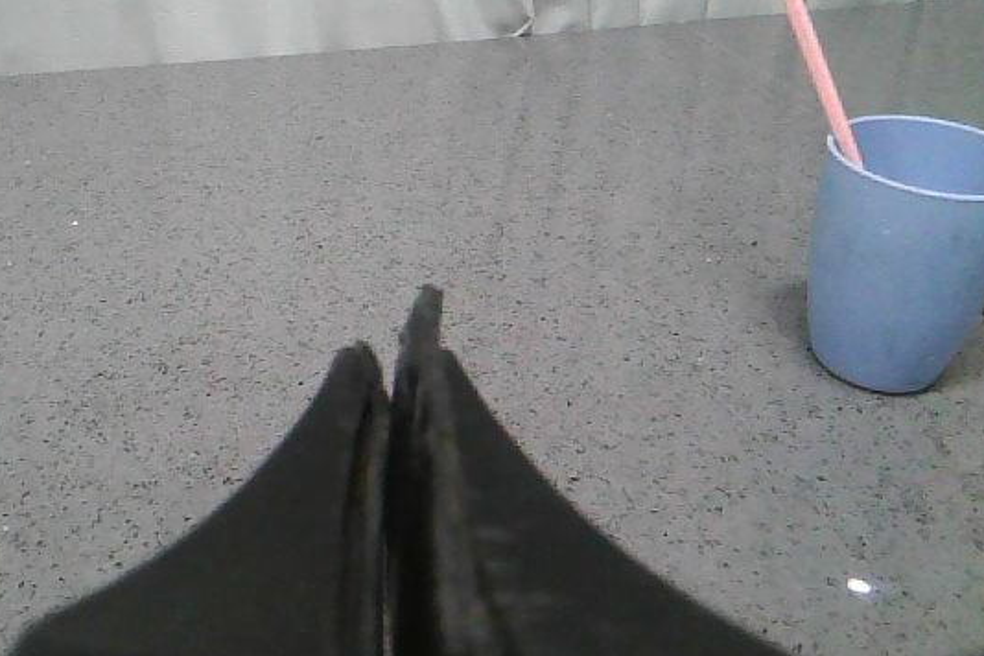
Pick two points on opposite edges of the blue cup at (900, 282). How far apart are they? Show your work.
Real size ≈ 12.0 cm
Endpoints: (900, 117), (900, 391)
Size in the image = 391 − 117 = 274 px
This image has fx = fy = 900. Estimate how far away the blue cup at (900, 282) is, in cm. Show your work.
Distance = focal length × real size / size in the image = 900 × 12.0 / 274 = 39.4 cm
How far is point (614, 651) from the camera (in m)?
0.056
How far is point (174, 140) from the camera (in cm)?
65.1
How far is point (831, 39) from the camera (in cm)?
82.6
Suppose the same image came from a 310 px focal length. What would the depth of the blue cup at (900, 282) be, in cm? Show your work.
Distance = focal length × real size / size in the image = 310 × 12.0 / 274 = 13.6 cm
